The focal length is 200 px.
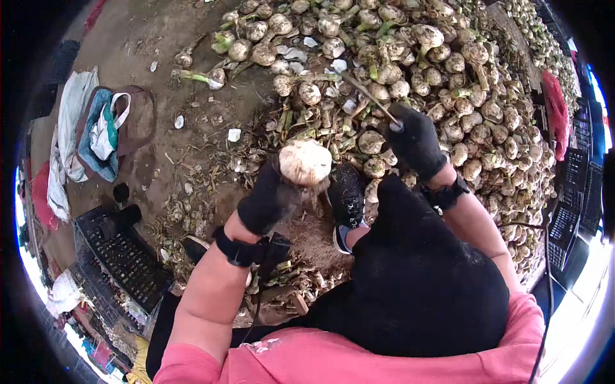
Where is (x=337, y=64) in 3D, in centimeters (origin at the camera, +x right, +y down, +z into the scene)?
(4.9, -31.7, 38.9)

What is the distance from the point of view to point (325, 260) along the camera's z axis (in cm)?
55.0

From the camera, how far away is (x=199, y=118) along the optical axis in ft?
1.385

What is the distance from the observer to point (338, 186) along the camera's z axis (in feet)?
1.433

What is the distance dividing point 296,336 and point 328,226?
345 millimetres

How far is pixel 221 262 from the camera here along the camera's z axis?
0.230 m

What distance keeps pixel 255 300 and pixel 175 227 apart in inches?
13.38

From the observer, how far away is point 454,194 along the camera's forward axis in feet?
0.780

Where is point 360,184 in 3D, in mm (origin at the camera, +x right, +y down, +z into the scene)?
(105, -34, 463)

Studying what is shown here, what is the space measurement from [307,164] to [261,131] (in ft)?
0.963

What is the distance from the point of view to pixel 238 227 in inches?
9.30

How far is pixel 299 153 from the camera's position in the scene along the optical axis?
0.200 meters

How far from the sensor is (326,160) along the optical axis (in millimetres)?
210

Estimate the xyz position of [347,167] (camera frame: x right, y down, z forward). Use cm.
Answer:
(7.1, -7.1, 44.7)

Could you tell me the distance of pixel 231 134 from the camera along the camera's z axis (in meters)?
0.439
